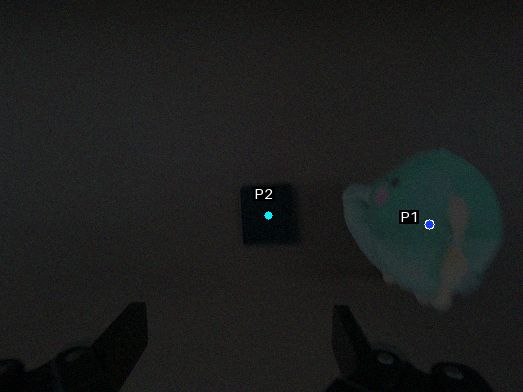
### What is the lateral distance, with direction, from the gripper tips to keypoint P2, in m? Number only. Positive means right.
+0.020

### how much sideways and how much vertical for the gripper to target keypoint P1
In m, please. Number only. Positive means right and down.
(+0.140, -0.029)

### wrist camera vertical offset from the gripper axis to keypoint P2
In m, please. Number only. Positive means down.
-0.004

